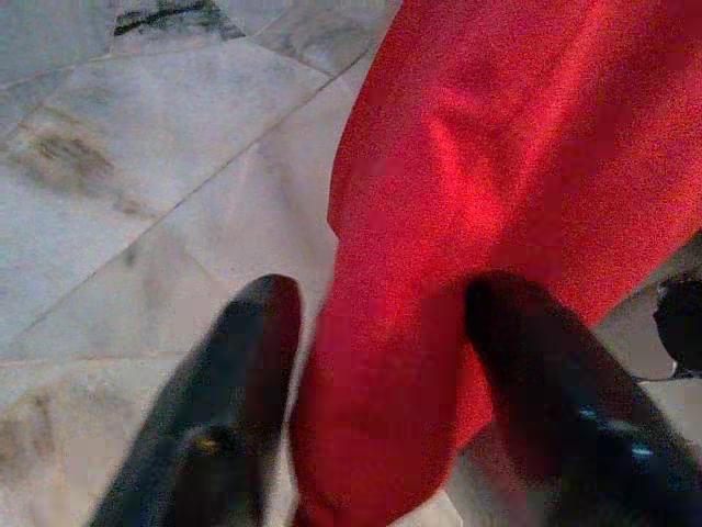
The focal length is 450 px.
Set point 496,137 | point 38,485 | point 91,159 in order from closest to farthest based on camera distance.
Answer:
point 496,137 < point 38,485 < point 91,159

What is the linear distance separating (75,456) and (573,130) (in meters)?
0.687

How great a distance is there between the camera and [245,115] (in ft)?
2.218

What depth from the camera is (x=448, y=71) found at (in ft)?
0.281

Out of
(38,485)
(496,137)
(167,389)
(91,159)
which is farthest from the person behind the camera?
(91,159)

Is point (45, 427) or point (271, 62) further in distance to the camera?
point (271, 62)

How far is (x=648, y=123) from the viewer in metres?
0.082

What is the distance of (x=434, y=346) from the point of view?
0.281 ft

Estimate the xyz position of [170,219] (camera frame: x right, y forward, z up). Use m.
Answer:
(-0.265, 0.640, 0.064)

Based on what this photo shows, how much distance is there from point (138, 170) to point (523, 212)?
0.672 m

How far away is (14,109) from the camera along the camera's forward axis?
65.0cm

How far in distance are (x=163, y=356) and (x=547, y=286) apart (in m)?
0.620

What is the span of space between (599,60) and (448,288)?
5.1cm

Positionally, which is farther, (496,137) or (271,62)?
(271,62)

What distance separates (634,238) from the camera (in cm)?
8.7

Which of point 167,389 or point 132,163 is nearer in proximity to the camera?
point 167,389

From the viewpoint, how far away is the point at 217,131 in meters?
0.669

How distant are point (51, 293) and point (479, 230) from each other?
2.218 ft

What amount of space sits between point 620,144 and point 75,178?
2.375 feet

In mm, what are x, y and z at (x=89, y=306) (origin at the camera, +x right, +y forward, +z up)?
(-363, 606, -60)

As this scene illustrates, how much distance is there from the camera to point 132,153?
65.4cm

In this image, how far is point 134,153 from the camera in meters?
0.654

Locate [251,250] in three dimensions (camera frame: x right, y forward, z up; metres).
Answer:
(-0.150, 0.649, 0.018)
